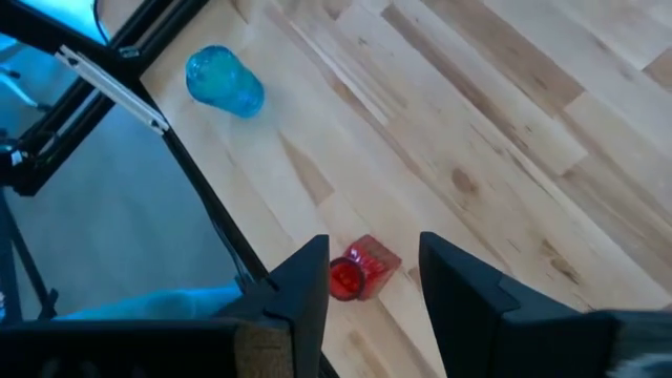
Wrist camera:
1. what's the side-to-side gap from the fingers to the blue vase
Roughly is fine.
Something like 147 mm to the left.
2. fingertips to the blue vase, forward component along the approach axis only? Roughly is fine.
Something like 309 mm.
